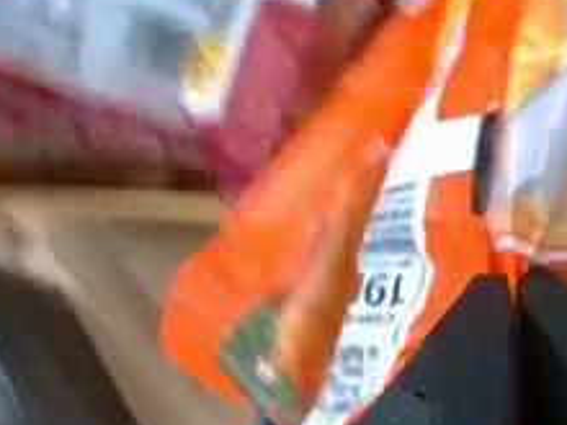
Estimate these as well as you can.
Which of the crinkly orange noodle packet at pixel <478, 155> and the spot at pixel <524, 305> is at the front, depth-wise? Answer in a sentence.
Measured from the camera, the closer of the crinkly orange noodle packet at pixel <478, 155> and the spot at pixel <524, 305> is the spot at pixel <524, 305>.
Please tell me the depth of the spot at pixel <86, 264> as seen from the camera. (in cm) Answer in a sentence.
Looking through the camera, the spot at pixel <86, 264> is about 33.4 centimetres away.
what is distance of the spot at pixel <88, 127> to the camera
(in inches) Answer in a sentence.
Looking through the camera, the spot at pixel <88, 127> is about 9.8 inches away.
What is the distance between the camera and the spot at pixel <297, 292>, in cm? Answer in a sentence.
The distance between the lens and the spot at pixel <297, 292> is 14.5 centimetres.
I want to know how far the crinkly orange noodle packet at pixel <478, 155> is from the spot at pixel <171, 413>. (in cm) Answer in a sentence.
The distance of the crinkly orange noodle packet at pixel <478, 155> from the spot at pixel <171, 413> is about 20.9 centimetres.
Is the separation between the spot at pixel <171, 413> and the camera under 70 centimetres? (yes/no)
Yes.
